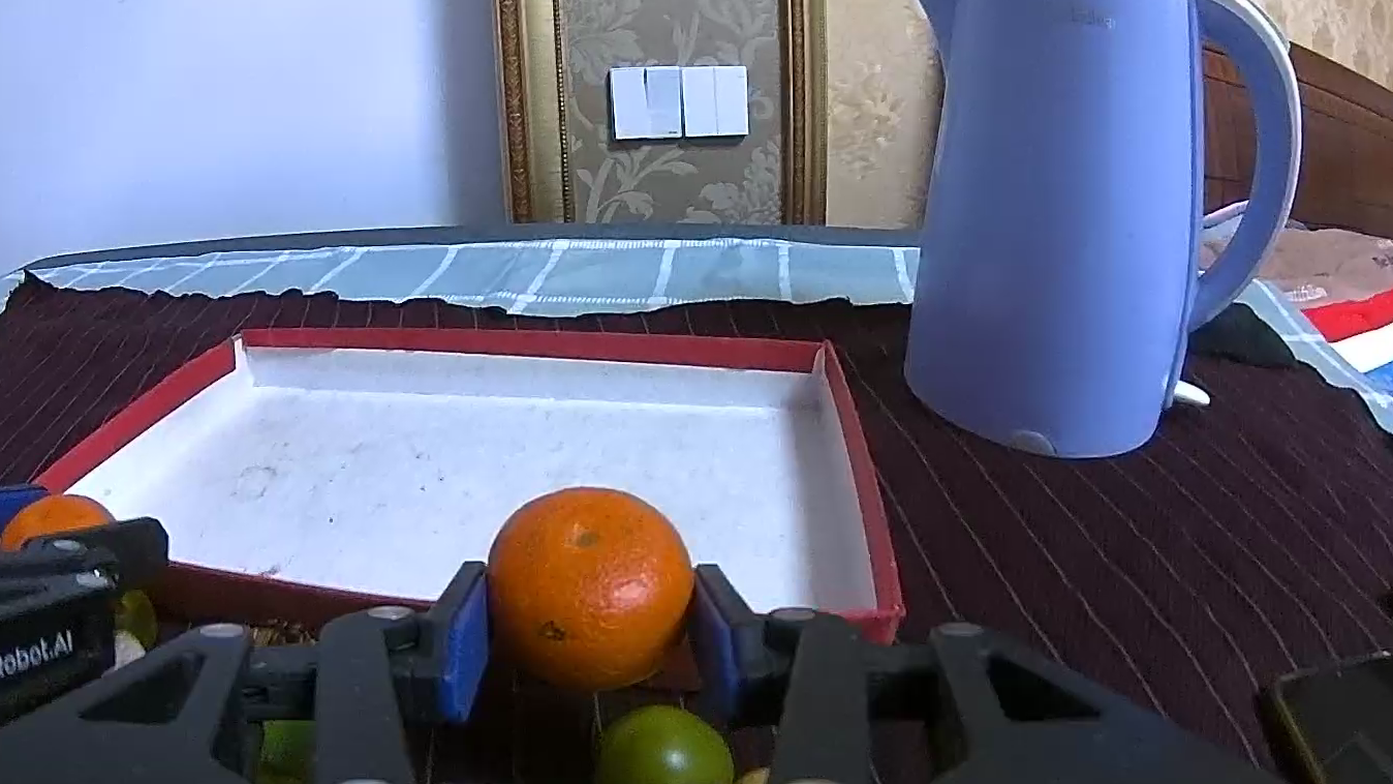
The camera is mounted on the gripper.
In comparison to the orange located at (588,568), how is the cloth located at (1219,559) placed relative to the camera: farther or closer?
farther
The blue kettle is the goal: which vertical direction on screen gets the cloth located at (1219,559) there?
up
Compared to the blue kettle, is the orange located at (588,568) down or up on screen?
down
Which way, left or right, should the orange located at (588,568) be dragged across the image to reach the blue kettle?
right
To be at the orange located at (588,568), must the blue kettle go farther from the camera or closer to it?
closer
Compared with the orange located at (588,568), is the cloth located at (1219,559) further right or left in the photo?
right
